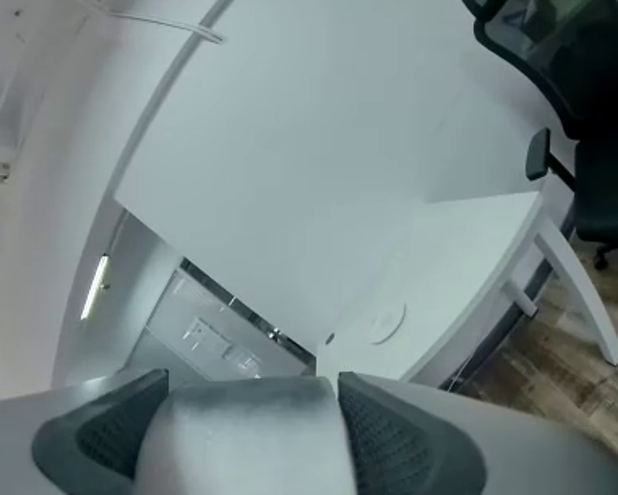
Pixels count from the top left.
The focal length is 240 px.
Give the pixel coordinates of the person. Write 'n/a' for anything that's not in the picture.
n/a
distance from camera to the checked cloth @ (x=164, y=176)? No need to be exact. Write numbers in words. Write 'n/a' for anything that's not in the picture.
n/a
